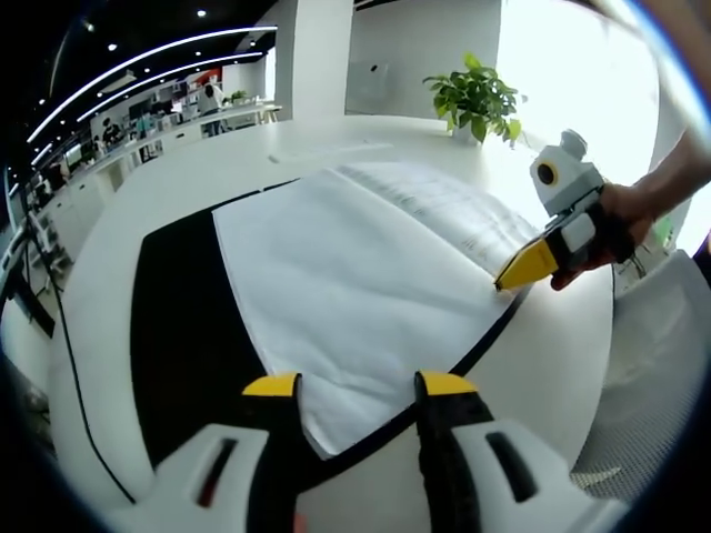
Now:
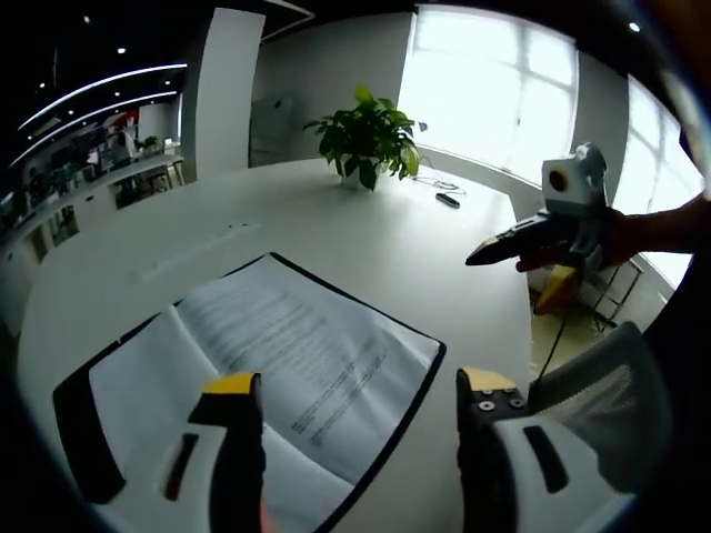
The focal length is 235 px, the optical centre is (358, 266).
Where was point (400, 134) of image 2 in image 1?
[505, 101]
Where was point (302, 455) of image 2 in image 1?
[473, 264]
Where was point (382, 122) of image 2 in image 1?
[490, 89]
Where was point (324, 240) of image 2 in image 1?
[452, 162]
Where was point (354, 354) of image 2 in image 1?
[497, 219]
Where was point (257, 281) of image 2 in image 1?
[408, 169]
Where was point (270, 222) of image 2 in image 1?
[401, 145]
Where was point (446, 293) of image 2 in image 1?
hidden
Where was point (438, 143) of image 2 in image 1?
[531, 125]
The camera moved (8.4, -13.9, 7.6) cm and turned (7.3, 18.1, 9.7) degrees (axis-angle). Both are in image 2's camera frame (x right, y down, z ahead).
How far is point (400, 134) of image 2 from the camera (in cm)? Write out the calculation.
Match in image 1: (505, 101)
Lens distortion: too large to triangulate
Estimated depth ≈ 69.4 cm
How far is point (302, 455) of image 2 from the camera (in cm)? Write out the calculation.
Match in image 1: (473, 264)
Lens distortion: too large to triangulate
Estimated depth ≈ 13.8 cm
